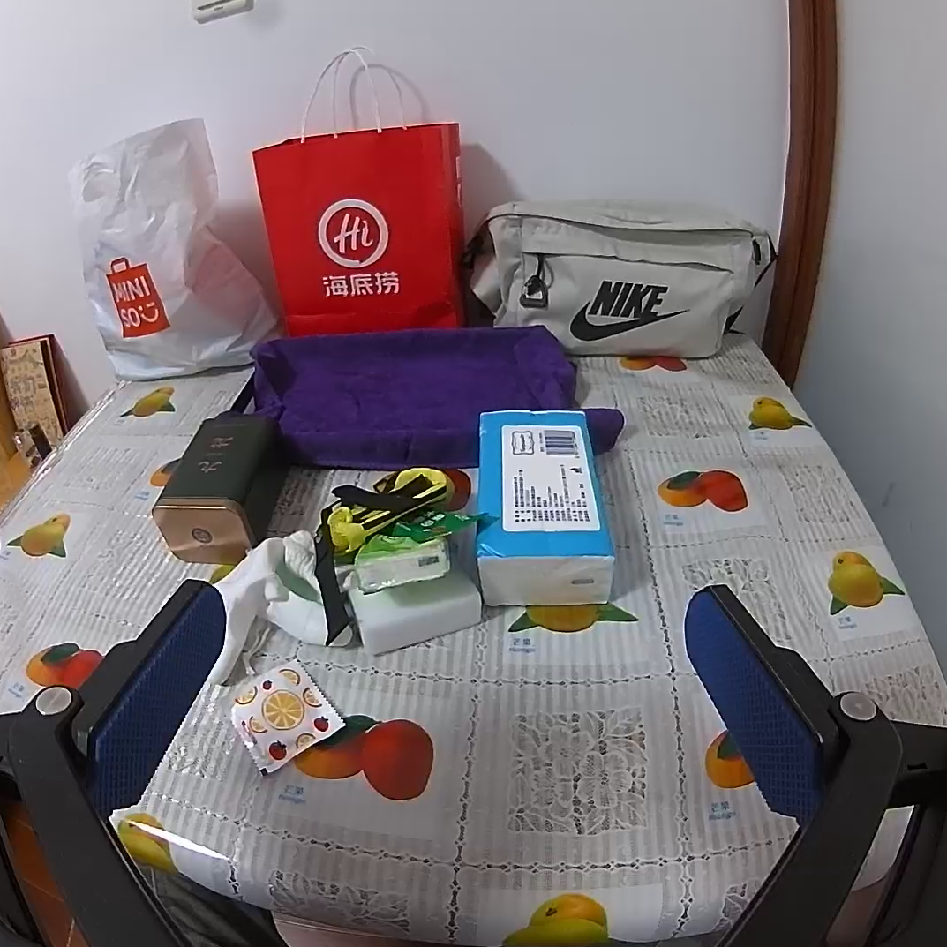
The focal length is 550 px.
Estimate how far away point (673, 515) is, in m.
0.421
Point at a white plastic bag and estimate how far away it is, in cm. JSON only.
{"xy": [177, 305], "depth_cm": 57.7}
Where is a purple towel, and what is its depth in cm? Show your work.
Location: (373, 397)
Opposite edges: (255, 402), (574, 395)
Size in pixels = √((574 - 255)² + (402 - 395)²) = 319 px
Actual size ≈ 34.5 cm
Depth = focal length · actual size / size in pixels = 550 · 34.5 / 319 = 59.5 cm
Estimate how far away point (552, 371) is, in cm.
55.0
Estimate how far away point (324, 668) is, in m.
0.327
